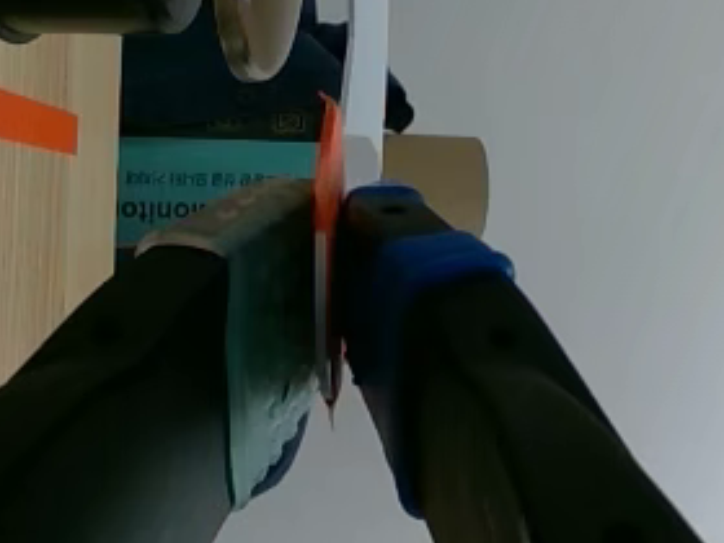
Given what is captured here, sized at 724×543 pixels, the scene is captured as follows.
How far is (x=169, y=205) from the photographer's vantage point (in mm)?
626

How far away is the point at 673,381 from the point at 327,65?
971 mm

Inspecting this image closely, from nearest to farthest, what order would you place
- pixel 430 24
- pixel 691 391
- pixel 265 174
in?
pixel 265 174, pixel 430 24, pixel 691 391

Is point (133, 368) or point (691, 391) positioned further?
point (691, 391)

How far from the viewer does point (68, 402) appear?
0.080 metres

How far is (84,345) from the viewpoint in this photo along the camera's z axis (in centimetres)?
8.9

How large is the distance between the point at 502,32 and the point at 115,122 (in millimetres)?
581

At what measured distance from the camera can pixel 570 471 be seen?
0.240 ft

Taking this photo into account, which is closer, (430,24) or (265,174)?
(265,174)

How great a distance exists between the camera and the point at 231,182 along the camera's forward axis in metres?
0.628

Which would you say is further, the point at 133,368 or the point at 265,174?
the point at 265,174

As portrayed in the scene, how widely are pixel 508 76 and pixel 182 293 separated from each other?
3.304 ft

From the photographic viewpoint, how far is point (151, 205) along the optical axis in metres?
0.625

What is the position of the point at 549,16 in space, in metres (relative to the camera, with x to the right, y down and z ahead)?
(0.191, -0.260, 1.007)

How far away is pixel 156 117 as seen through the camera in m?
0.609

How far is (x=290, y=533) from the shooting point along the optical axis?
184.4cm

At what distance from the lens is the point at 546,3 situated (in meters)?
0.997

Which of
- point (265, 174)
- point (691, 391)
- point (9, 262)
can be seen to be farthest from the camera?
point (691, 391)

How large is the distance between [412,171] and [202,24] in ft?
0.547

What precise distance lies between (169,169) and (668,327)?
2.959 feet

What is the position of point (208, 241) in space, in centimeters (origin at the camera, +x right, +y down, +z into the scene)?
(-1.6, -0.3, 10.4)

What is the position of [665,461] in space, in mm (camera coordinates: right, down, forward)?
(478, 298, 1587)

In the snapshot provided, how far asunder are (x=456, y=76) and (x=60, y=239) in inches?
26.42
